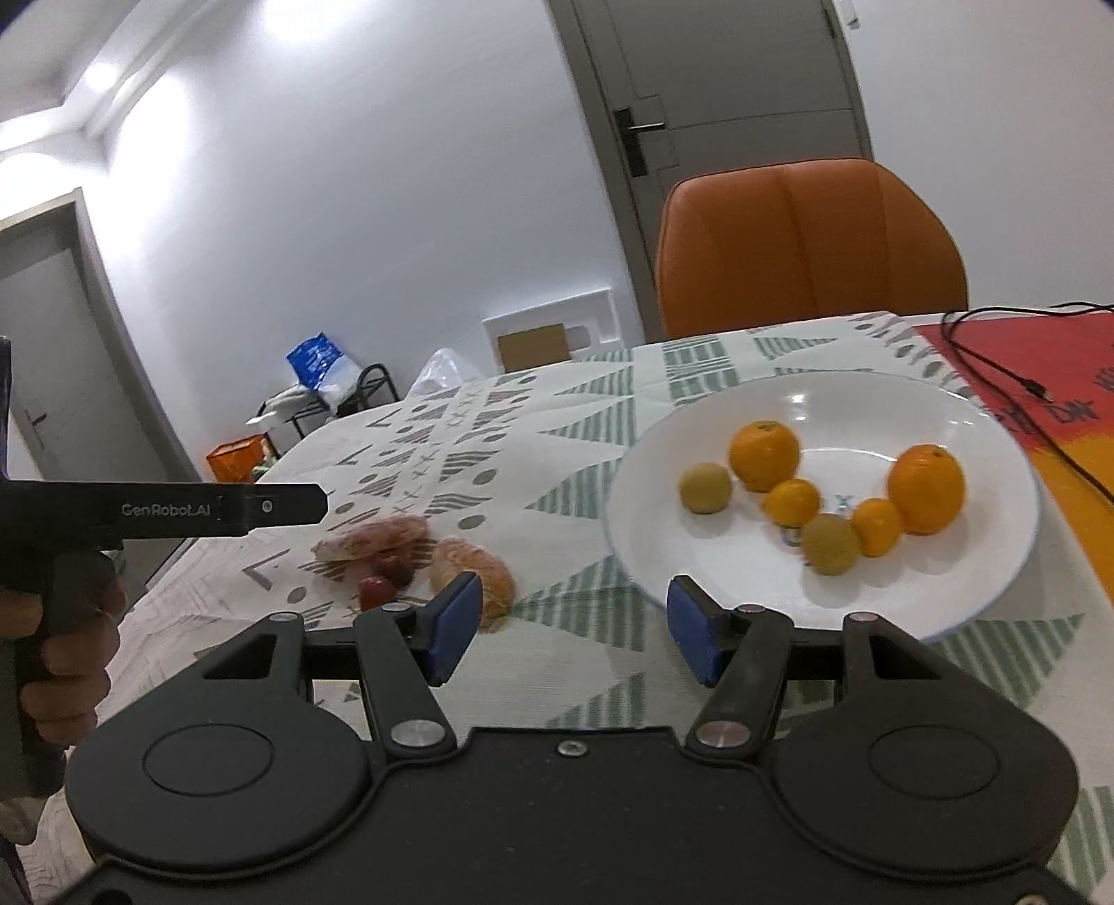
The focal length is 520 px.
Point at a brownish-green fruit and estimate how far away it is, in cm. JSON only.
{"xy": [705, 485], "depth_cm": 25.4}
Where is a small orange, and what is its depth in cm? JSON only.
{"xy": [876, 520], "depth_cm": 19.2}
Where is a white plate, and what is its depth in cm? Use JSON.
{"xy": [853, 422], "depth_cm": 26.4}
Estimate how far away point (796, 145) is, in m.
1.29
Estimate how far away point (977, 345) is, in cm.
34.4
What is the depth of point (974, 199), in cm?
78.3
